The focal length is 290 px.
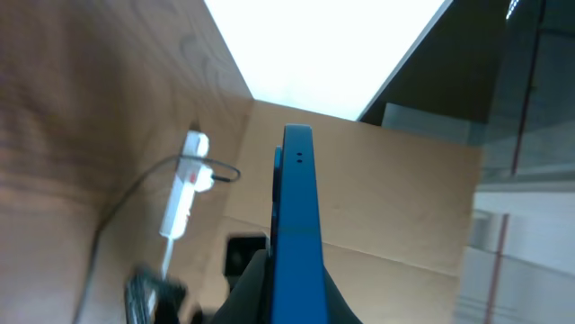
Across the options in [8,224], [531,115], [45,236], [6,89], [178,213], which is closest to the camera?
[6,89]

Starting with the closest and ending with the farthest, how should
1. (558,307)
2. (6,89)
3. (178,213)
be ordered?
(6,89) < (178,213) < (558,307)

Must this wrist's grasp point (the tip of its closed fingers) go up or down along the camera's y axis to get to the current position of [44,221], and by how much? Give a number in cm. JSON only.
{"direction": "down", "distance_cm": 2.5}

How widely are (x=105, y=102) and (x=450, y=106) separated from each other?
0.97m

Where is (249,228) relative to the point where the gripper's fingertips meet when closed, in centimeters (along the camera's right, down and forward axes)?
(-13.2, 17.9, 85.5)

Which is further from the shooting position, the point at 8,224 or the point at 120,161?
the point at 120,161

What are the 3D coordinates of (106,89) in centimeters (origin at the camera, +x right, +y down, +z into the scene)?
(-20.5, -8.1, 32.3)

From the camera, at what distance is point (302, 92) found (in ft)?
2.73

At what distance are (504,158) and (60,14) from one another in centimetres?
351.9

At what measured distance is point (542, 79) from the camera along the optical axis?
285.7cm

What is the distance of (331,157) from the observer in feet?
3.13

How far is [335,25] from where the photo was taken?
47.7 cm

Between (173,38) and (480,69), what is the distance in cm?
92.4

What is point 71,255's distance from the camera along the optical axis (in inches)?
13.00

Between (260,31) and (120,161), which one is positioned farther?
(260,31)

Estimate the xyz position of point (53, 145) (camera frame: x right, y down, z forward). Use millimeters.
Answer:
(-224, -16, 273)

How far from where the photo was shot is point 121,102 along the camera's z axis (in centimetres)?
35.2

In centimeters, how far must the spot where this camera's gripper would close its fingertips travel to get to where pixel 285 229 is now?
2.7

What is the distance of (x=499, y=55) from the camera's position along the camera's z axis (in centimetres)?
91.7

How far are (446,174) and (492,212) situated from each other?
2.53 meters

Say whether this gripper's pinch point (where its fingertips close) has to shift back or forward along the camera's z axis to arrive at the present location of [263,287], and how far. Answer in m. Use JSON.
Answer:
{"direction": "back", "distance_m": 0.022}

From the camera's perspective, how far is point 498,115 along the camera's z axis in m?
2.98

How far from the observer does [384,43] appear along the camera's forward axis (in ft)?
1.61

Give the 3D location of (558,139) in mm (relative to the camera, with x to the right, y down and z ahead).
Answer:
(2466, -215, 2654)

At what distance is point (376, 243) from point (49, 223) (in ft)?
2.70

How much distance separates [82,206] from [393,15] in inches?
18.63

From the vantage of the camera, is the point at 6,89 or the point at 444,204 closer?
the point at 6,89
